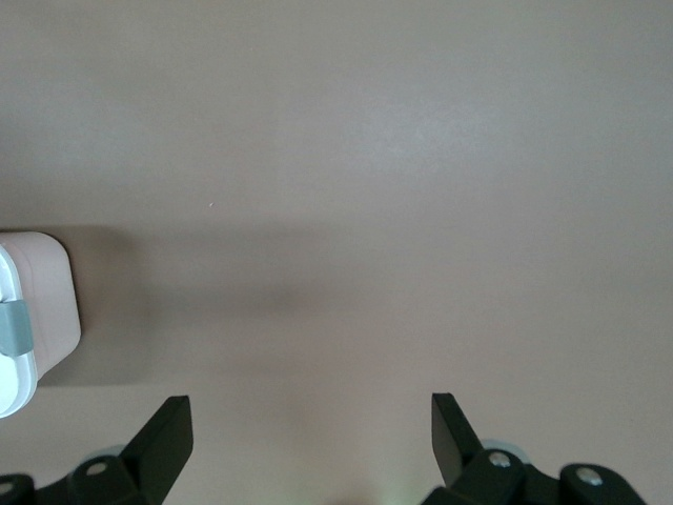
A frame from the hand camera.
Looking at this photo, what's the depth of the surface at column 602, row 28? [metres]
0.523 m

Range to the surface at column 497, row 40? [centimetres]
53.0 cm

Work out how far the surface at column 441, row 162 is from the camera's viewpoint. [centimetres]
56.4 cm

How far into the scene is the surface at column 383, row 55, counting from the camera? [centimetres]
53.7 cm

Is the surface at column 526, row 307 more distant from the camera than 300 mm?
yes

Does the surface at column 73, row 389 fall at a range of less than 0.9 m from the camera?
yes

